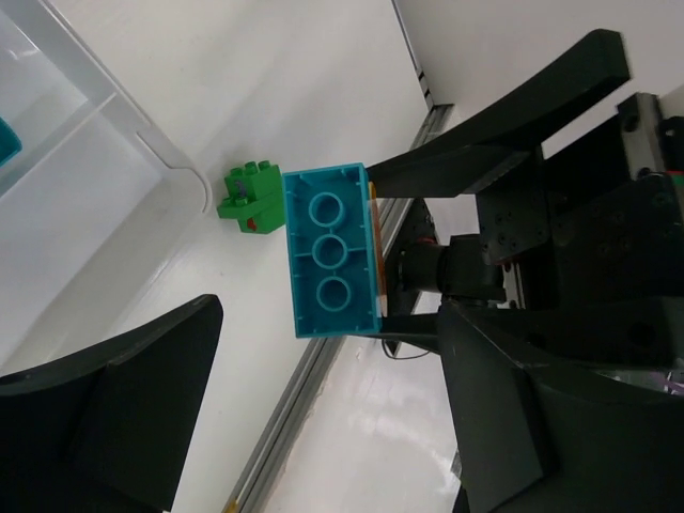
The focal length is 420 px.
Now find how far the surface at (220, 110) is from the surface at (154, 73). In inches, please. 2.2 inches
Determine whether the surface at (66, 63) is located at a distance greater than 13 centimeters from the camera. Yes
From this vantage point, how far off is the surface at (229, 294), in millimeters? 346 millimeters
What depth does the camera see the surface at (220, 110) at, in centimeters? 32.4 centimeters
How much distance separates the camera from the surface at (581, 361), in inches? 5.3 inches
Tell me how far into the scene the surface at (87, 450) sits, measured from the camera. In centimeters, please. 7.4 centimeters
